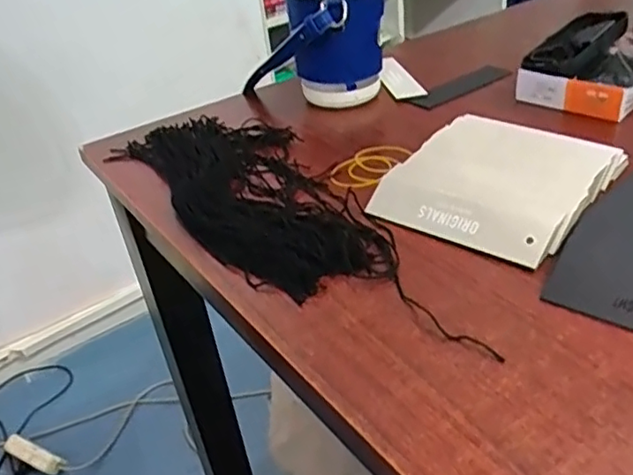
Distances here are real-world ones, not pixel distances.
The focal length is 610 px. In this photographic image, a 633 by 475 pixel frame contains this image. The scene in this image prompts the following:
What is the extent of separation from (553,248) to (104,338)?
1.264m

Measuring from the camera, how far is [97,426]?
1.246m

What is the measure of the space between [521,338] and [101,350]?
1.262 m

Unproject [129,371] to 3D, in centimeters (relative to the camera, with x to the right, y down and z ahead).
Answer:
(-41.4, 29.5, 135.3)

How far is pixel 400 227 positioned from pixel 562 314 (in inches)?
4.97

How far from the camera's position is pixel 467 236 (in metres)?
0.398

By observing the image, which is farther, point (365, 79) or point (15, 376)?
point (15, 376)

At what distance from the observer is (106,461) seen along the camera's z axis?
3.854 ft

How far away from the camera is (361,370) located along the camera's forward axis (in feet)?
1.034

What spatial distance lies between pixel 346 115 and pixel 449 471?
43.2 centimetres

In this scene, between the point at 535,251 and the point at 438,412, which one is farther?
the point at 535,251

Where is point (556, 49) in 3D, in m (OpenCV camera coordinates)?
(0.227, -0.177, 0.584)

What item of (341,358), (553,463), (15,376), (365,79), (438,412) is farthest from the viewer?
(15,376)

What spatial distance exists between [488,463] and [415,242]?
6.88 inches

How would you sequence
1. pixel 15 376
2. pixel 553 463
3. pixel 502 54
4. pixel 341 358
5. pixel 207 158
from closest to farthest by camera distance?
pixel 553 463, pixel 341 358, pixel 207 158, pixel 502 54, pixel 15 376

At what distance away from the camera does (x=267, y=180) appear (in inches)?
19.85

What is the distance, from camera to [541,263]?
1.225 ft

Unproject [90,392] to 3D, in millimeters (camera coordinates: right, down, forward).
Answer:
(-488, 334, 1320)

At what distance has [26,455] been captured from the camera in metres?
1.137

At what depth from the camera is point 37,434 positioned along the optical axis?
124.9cm

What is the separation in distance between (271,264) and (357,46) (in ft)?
0.909

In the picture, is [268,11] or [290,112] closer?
[290,112]

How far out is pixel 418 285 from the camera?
14.50 inches
